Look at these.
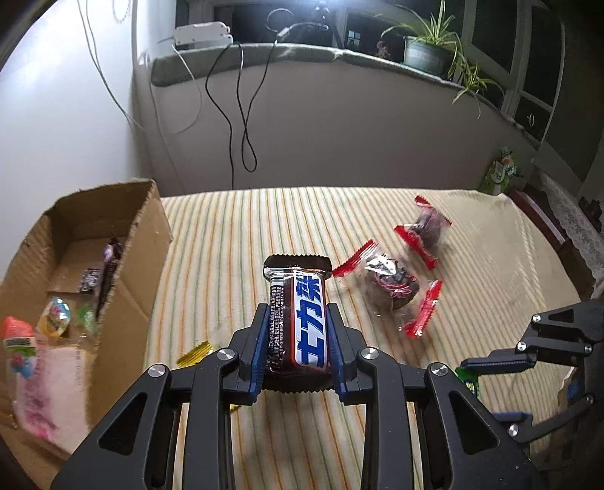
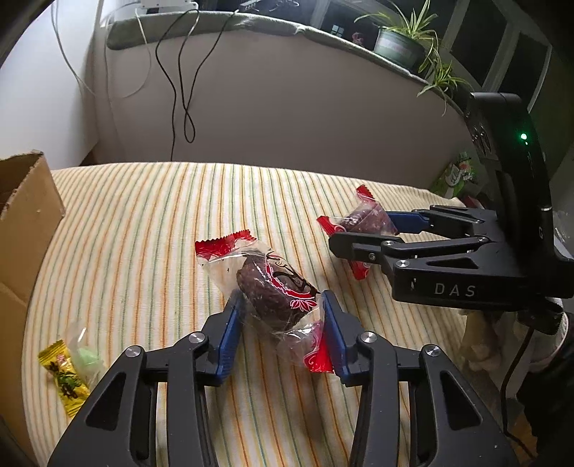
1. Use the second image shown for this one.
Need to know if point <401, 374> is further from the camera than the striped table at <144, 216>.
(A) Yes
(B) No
(B)
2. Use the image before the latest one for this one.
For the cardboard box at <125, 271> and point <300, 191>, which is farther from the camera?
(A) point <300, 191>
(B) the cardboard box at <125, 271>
(A)
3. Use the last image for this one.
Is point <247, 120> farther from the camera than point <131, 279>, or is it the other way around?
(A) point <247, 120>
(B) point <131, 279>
(A)
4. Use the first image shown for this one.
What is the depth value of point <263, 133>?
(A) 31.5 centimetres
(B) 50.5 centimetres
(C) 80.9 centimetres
(B)
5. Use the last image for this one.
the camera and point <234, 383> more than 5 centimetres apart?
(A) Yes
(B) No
(A)
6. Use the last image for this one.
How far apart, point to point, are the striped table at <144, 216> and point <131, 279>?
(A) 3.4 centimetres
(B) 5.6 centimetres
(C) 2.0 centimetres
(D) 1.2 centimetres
(B)
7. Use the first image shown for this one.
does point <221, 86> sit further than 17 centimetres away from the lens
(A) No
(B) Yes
(B)
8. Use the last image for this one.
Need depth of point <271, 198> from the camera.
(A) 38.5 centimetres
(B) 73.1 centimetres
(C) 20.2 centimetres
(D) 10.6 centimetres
(C)
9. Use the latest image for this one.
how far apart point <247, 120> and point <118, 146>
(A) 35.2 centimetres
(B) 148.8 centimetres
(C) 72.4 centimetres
(A)
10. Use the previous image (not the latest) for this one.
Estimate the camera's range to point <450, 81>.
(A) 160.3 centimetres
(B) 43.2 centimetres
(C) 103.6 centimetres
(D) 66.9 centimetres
(B)
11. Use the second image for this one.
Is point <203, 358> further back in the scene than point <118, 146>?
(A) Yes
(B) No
(B)
